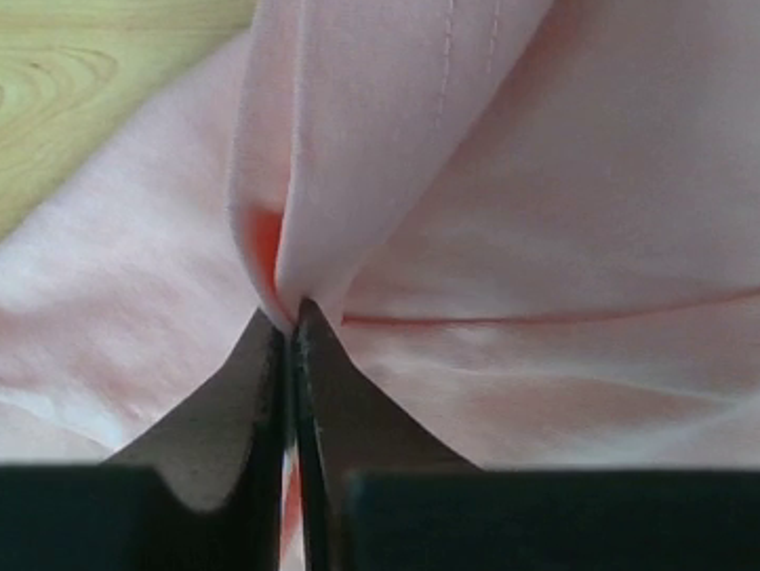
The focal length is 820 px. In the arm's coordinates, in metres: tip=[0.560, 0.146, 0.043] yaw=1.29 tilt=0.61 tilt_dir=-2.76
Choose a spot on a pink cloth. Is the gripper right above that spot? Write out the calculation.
Pink cloth: at (645, 127)
Going straight down, the gripper lands at: (326, 278)
Gap right in the image ≈ 0.055 m
Gap up in the image ≈ 0.038 m
Image right, in the arm's axes = (cos(yaw), sin(yaw)) = (cos(1.29), sin(1.29)) = (0.277, 0.961)
Image up, in the arm's axes = (-sin(yaw), cos(yaw)) = (-0.961, 0.277)
Move = gap right · image right + gap up · image up = 0.055 · (0.277, 0.961) + 0.038 · (-0.961, 0.277) = (-0.021, 0.063) m
Goal = tip + move = (0.560, 0.146) + (-0.021, 0.063) = (0.539, 0.209) m
Distance to move = √((-0.021)² + 0.063²) = 0.066 m
Lined up (within 0.02 m)? 0.066 ≥ 0.02, so no
